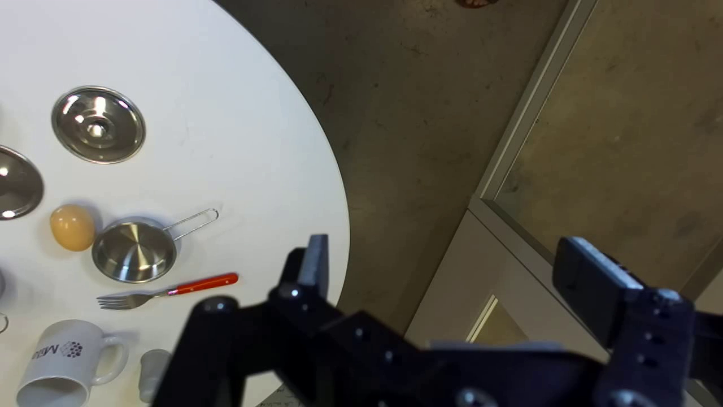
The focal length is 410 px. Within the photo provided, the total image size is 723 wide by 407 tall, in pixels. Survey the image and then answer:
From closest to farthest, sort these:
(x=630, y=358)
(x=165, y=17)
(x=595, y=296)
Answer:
(x=630, y=358), (x=595, y=296), (x=165, y=17)

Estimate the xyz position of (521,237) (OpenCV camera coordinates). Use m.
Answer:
(0.458, 0.097, 1.205)

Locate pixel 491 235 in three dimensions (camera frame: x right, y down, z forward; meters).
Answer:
(0.406, 0.099, 1.319)

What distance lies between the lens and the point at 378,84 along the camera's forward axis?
1.200 metres

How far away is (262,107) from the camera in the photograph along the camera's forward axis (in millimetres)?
498

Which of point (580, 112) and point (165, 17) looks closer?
point (165, 17)

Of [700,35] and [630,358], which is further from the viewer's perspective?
[700,35]

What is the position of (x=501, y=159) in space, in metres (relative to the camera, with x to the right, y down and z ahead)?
(0.457, -0.150, 1.370)

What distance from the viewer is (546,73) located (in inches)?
49.98

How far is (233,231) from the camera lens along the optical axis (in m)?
0.561

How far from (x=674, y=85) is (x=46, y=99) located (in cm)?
176.3

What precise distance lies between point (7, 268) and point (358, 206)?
3.117ft

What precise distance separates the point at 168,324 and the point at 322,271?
23.11 inches

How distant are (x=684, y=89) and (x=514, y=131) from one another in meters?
0.678

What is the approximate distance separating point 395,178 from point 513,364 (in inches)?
50.03

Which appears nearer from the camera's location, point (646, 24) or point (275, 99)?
point (275, 99)

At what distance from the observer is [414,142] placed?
4.300 feet

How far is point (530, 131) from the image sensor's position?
1.370m

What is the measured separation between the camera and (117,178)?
498 mm

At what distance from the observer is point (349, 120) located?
1.226 metres

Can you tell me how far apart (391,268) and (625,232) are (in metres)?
1.016

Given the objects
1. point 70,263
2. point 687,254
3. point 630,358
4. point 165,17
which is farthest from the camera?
point 687,254

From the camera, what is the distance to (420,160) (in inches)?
52.95
